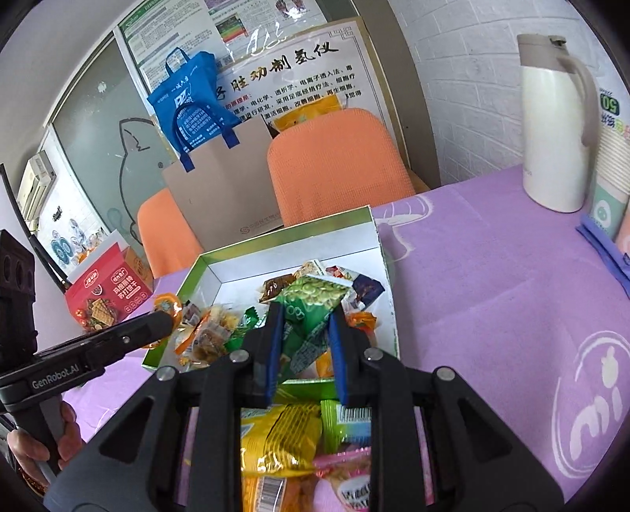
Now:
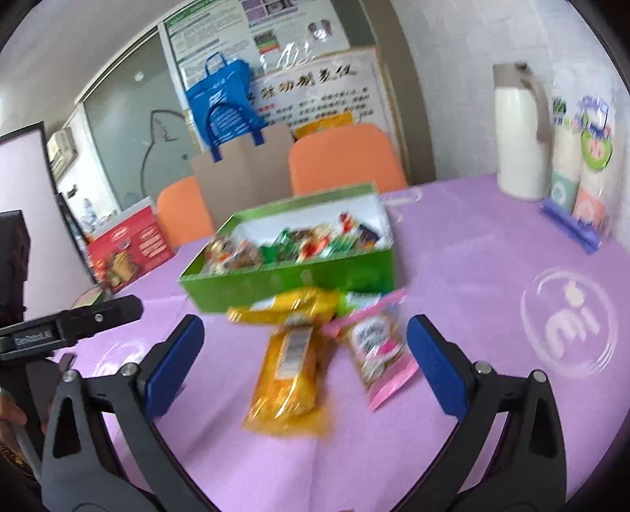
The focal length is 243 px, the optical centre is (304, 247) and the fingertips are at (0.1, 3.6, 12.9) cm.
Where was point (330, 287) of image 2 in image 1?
[314, 401]
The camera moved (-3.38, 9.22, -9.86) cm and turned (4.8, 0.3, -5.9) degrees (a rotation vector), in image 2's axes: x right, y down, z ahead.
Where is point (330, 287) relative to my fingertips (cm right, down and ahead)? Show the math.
Match in image 1: (314, 401)
Lens distortion: too large to triangulate
Estimated depth ≈ 26.0 cm
Right of the camera = (x - centre x) · depth / focal length = (330 - 304) · 26.0 / 243 = 2.8 cm
Down from the camera = (y - centre y) · depth / focal length = (287 - 247) · 26.0 / 243 = 4.3 cm
From the fingertips = (right, down, depth) - fingertips = (2.8, 4.3, 26.0) - (0.1, 3.6, 12.9) = (2.7, 0.7, 13.1) cm
If I closed now, would that point be between the fingertips? no
